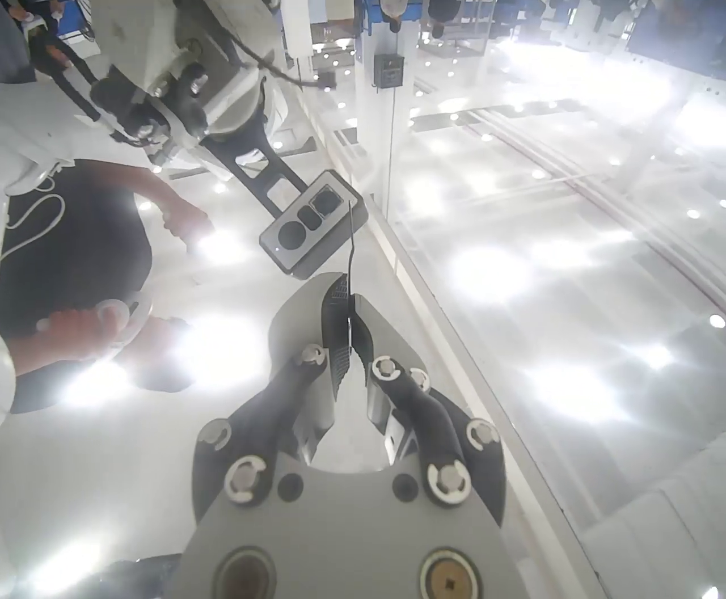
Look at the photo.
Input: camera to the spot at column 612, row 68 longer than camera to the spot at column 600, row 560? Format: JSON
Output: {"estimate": true}
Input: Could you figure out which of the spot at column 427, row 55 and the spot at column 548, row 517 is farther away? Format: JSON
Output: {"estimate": "spot at column 427, row 55"}
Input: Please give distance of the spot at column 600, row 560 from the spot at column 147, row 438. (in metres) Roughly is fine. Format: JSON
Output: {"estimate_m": 5.4}
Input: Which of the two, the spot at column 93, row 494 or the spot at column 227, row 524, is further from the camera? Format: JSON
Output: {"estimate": "spot at column 93, row 494"}
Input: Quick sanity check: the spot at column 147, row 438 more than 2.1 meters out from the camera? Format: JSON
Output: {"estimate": true}
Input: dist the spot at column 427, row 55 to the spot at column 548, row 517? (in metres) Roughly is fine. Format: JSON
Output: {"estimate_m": 8.3}
